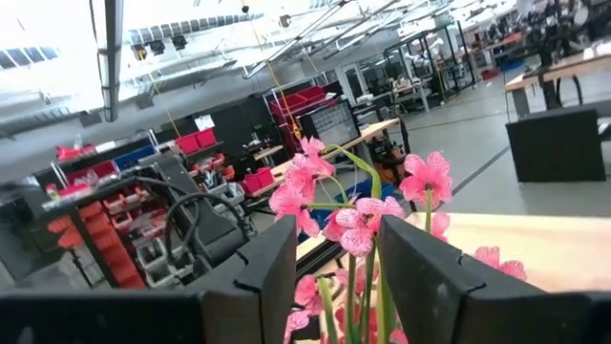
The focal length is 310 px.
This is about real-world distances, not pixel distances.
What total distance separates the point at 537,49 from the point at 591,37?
37.3cm

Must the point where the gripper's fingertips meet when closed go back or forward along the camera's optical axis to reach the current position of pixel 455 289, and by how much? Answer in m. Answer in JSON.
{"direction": "back", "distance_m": 0.049}

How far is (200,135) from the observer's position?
234.3 centimetres

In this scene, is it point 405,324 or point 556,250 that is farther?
point 556,250

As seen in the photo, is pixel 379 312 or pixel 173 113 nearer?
pixel 379 312

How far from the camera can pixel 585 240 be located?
342mm

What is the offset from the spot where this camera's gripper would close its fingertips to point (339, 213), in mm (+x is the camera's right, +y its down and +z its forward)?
(8, 4, 66)

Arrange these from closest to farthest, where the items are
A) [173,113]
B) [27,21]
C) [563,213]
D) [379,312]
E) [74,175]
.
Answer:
[379,312]
[563,213]
[27,21]
[74,175]
[173,113]

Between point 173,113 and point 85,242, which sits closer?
point 85,242

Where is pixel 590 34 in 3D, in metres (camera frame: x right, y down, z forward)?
(2.198, -1.079, 2.378)

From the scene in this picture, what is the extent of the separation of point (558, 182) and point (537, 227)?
2.552 meters

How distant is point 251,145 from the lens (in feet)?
16.755

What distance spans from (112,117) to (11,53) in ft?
4.409

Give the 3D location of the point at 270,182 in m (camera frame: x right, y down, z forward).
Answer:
(-0.296, 0.064, 2.516)

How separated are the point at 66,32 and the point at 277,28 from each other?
2.785 m

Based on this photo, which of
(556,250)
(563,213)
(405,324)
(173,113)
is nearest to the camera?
(405,324)

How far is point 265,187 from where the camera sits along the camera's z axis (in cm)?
248.6

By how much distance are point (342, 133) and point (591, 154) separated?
6.051 ft

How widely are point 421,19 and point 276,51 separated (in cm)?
266.9

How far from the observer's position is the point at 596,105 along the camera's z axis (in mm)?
2067

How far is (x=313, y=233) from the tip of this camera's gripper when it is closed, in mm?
81

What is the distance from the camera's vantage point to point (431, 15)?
17.656 ft

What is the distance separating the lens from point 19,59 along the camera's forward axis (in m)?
3.000

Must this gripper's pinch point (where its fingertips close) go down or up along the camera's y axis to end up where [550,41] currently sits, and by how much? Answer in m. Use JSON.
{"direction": "up", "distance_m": 1.059}

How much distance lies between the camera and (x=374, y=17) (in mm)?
5213

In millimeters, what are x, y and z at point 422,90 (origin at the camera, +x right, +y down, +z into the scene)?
(2128, -1545, 5680)

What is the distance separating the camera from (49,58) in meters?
3.162
